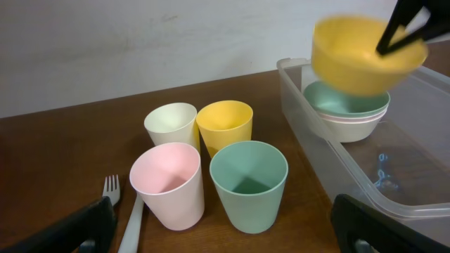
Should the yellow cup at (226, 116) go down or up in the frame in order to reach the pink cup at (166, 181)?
Down

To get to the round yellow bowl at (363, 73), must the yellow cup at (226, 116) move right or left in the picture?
Right

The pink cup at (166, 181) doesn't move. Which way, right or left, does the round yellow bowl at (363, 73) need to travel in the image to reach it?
Left

